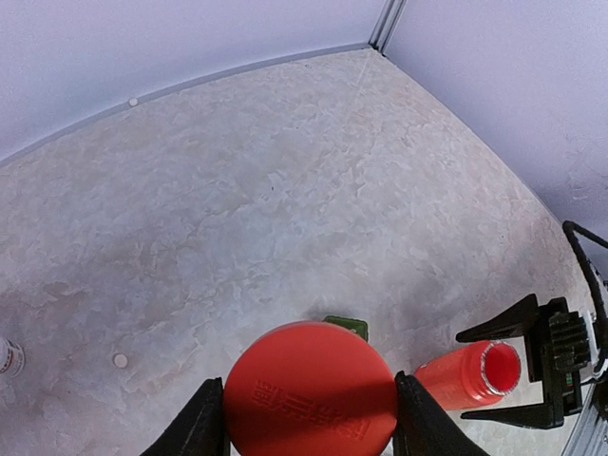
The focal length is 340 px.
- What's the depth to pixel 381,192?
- About 0.407 m.
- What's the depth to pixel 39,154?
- About 0.319 m.
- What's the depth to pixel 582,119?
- About 0.429 m.
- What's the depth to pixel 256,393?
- About 0.083 m.
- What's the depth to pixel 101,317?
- About 0.253 m.
